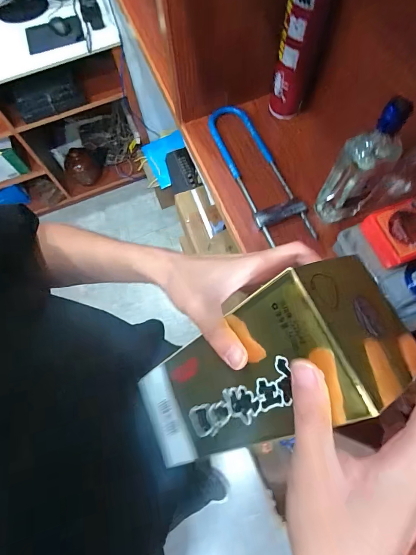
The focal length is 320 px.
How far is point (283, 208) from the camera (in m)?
0.617
